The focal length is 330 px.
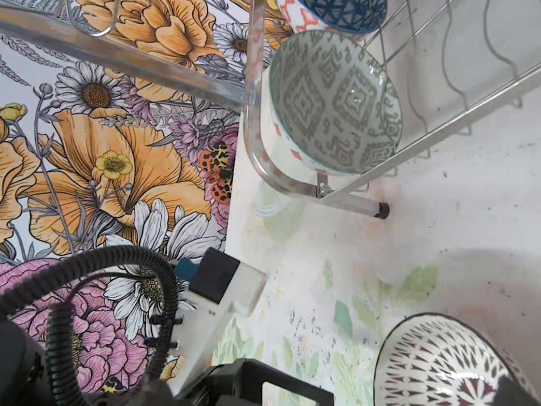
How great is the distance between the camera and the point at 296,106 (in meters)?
0.291

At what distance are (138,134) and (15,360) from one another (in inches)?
28.07

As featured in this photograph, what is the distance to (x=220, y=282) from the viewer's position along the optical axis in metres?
0.230

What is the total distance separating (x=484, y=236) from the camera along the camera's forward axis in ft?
0.717

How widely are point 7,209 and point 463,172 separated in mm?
806

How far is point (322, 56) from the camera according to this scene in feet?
0.927

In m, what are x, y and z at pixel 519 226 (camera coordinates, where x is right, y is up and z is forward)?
(0.173, -0.016, 0.196)

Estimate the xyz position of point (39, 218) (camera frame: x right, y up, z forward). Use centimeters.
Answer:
(-44.4, -2.9, 74.0)

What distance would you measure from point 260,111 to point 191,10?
1.498ft

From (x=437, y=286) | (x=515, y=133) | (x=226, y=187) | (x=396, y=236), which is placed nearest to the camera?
(x=515, y=133)

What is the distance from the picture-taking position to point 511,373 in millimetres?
142

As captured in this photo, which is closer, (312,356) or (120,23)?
(312,356)

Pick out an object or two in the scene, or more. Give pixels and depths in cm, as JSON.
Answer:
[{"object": "rack", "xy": [252, 96], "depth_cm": 29.1}]

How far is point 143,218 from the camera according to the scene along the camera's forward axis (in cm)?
81.3

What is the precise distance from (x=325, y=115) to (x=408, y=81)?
10.1 centimetres

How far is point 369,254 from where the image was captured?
0.336 metres

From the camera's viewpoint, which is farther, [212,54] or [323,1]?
[212,54]

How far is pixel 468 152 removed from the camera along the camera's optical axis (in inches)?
9.49
